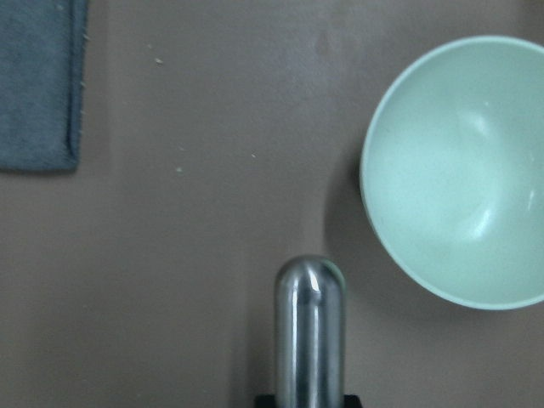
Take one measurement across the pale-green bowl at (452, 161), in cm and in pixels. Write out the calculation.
Physical size ≈ 12.7 cm
Edge pixels: (452, 42), (452, 301)
Apparent size = 301 − 42 = 259 px
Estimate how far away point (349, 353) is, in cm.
24.6
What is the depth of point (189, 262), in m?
0.24
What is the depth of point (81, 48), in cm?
23.7
